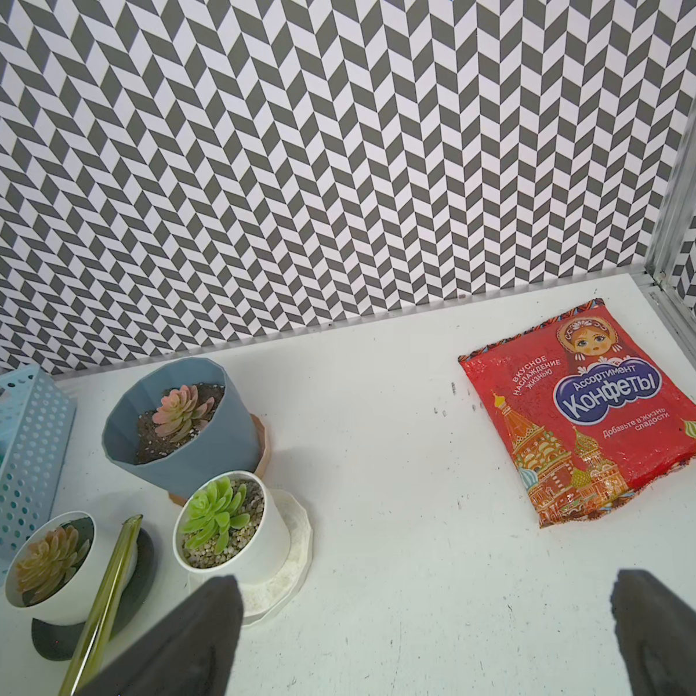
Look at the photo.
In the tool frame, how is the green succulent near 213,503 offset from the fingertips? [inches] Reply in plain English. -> The hand-frame displacement from the fingertips to the green succulent near 213,503 is 7.3 inches to the left, 7.4 inches down and 8.3 inches forward.
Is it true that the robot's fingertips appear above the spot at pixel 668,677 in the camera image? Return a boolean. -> True.
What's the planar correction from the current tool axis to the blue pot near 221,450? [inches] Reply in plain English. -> The in-plane displacement from the gripper axis to the blue pot near 221,450 amounts to 8.2 inches to the left and 7.5 inches down.
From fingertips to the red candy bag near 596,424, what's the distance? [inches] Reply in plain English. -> From the end effector fingertips to the red candy bag it is 15.3 inches.
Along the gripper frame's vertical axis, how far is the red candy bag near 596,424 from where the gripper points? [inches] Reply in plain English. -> The up/down move of the end effector in its own frame that lines it up with the red candy bag near 596,424 is 6.2 inches down.
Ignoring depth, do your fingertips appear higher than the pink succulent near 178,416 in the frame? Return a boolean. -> False.
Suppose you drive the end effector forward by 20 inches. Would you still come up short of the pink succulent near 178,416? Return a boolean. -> false
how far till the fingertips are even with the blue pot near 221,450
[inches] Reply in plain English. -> Measured along the approach axis, the fingertips are short of the blue pot by 11.2 inches.
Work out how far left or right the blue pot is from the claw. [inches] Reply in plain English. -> I need to move sideways to line up with the blue pot, and the move is 8.2 inches to the left.
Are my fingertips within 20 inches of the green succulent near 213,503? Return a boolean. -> true
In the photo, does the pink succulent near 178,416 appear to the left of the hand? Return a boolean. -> true
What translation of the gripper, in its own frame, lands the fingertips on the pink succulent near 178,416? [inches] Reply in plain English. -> Using the gripper's own axes, the move from the fingertips to the pink succulent near 178,416 is 10.1 inches to the left, 6.2 inches down and 11.8 inches forward.
